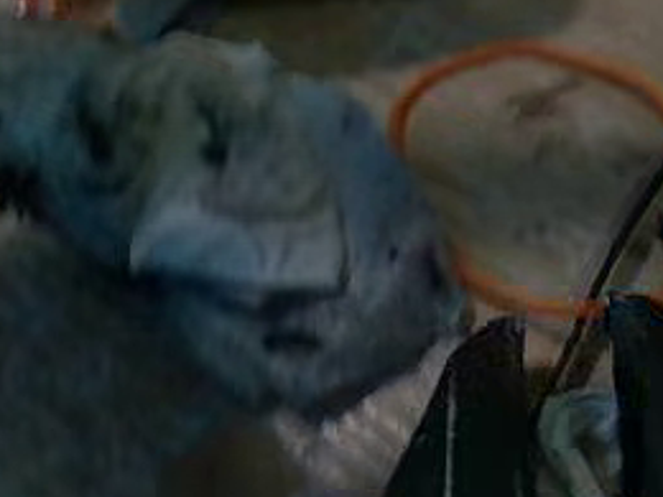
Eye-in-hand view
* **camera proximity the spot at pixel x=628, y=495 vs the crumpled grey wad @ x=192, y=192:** spot at pixel x=628, y=495
